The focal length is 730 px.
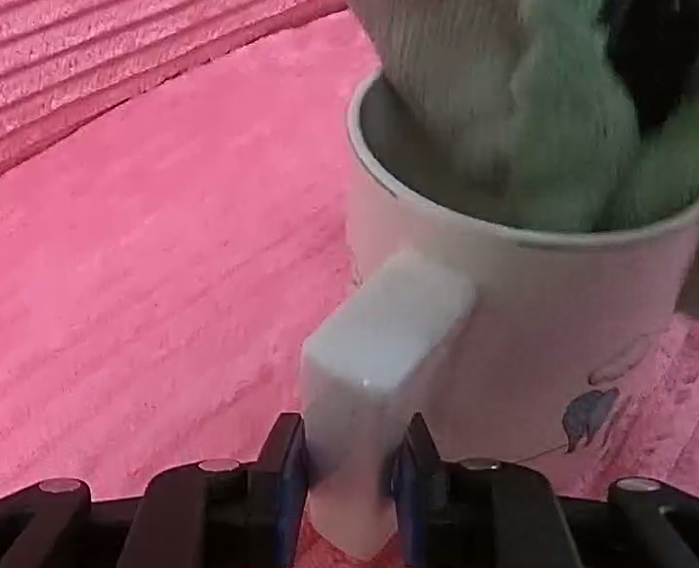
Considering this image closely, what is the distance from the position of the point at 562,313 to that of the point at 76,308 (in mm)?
199

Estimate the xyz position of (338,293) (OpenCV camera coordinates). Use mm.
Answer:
(-4, 3, 262)

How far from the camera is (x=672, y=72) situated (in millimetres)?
130

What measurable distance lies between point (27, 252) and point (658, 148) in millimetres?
267

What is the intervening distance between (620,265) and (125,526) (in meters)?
0.093

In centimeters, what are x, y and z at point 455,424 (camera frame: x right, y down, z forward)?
(2.2, 2.9, 14.8)

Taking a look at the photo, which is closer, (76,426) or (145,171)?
(76,426)

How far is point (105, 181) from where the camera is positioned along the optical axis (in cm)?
35.5

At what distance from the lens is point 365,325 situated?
0.127 metres

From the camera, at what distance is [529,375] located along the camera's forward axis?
143mm

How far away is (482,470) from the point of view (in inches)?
4.21

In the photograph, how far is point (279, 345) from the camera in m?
0.242

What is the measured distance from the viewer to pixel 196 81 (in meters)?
0.451

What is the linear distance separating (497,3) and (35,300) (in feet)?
0.717

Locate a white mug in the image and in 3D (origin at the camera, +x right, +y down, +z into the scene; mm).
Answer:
(557, 300), at (38, 3, 130)

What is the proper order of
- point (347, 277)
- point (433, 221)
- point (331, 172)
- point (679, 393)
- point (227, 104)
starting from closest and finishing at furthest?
point (433, 221), point (679, 393), point (347, 277), point (331, 172), point (227, 104)

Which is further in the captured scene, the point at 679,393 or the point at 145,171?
the point at 145,171

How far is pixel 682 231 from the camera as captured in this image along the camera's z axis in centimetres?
13.1
